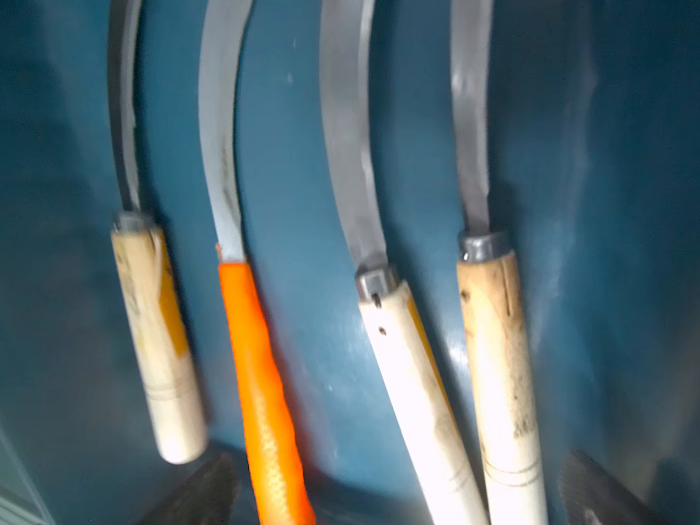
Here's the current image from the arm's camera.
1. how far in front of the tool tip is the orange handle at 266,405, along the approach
0.061 meters
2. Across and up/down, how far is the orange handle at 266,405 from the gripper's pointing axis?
0.061 meters left, 0.036 meters down
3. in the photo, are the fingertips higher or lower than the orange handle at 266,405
lower
